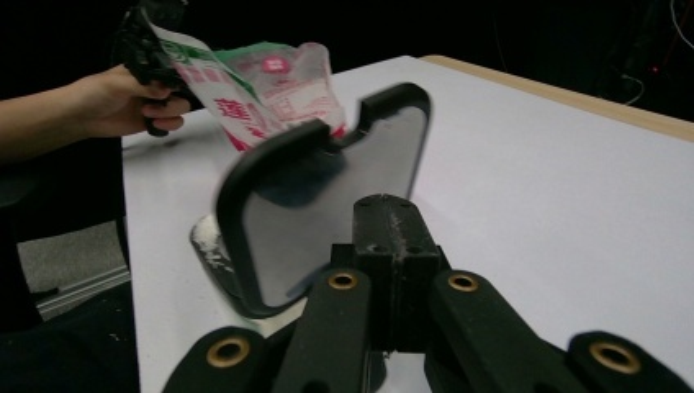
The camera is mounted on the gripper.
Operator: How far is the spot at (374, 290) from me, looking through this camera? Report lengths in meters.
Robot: ~0.079m
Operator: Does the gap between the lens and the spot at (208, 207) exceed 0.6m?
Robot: nope
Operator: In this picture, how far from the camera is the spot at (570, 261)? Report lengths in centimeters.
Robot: ~24.2cm
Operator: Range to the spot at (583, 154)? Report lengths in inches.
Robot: ~13.4in
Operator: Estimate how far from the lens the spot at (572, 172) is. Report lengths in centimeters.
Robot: ~32.0cm
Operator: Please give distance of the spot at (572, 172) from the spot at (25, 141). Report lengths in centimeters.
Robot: ~55.3cm
